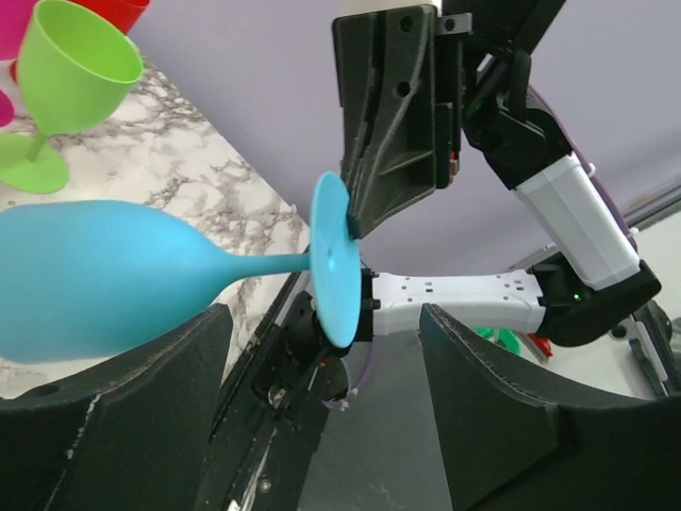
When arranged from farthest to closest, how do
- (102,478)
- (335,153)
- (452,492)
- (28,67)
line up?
1. (335,153)
2. (28,67)
3. (452,492)
4. (102,478)

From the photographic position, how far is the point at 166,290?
7.12 inches

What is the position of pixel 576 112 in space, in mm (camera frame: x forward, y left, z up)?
(617, -347, 222)

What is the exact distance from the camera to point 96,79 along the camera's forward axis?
33.0 centimetres

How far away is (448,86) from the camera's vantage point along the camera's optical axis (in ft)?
0.79

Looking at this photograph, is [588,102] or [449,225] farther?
[449,225]

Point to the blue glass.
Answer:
[96, 277]

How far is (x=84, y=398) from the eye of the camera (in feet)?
0.23

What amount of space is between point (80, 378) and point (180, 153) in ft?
1.93

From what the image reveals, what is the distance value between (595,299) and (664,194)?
1.078 ft

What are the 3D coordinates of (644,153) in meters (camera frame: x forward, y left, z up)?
(0.624, -0.455, 0.162)

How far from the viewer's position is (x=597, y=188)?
38.0 centimetres

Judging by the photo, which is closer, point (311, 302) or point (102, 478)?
point (102, 478)

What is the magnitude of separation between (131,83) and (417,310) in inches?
14.14

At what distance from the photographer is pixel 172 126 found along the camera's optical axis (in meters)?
0.63

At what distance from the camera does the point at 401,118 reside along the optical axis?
0.714 ft

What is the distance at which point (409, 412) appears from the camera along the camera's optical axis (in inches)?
27.20
